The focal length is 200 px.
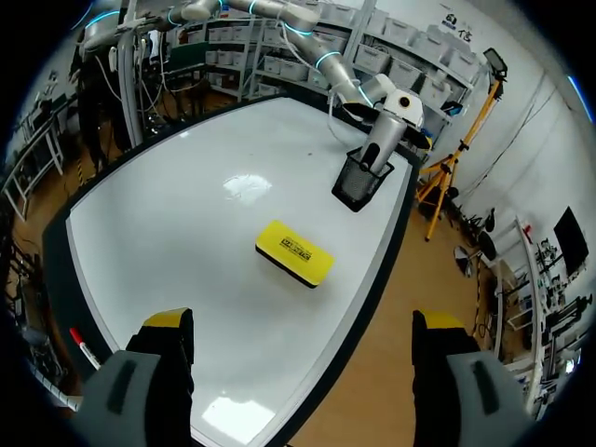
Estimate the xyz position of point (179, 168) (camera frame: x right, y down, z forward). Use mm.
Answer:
(-263, -128, 344)

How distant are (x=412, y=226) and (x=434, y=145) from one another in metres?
0.989

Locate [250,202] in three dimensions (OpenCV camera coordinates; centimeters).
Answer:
(-9.3, -4.5, 33.3)

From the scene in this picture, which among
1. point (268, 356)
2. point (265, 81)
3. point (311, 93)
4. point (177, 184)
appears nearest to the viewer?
point (268, 356)

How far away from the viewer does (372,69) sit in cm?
129.2

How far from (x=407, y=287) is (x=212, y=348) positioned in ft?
4.545

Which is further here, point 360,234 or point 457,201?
point 457,201

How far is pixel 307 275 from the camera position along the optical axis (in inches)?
9.96

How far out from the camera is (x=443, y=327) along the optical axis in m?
0.072

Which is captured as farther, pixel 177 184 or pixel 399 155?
pixel 399 155

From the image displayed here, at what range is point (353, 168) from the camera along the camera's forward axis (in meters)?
0.330

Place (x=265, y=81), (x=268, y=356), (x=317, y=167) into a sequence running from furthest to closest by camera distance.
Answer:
(x=265, y=81) > (x=317, y=167) > (x=268, y=356)

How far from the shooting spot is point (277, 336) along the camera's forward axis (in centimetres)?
22.0

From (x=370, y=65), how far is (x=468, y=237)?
2279 mm

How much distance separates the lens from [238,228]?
299mm

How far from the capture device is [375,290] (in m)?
0.293

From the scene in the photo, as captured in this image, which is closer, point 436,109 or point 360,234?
point 360,234

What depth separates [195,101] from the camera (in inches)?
55.64

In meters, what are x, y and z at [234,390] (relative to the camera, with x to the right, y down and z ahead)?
(-0.083, 0.196, 0.164)

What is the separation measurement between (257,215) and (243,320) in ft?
0.561

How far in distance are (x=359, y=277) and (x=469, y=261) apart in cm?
213.0

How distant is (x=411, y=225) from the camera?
1.620 meters

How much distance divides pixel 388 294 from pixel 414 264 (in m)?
0.412
